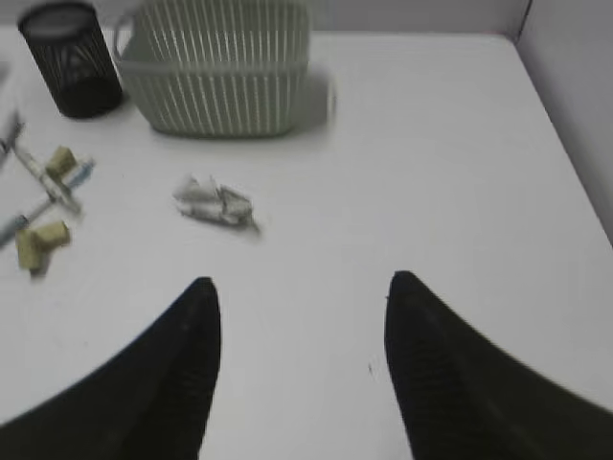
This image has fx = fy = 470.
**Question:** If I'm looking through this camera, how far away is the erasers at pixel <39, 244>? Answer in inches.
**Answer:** 16.9 in

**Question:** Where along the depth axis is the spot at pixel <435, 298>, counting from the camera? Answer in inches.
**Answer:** 4.1 in

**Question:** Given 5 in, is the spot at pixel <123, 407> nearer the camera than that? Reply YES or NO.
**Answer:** YES

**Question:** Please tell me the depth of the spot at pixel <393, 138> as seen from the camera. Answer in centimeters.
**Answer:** 53.8 cm

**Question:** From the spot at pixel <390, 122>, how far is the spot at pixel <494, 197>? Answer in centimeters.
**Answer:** 15.2 cm

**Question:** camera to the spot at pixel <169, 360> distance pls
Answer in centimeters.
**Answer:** 8.1 cm

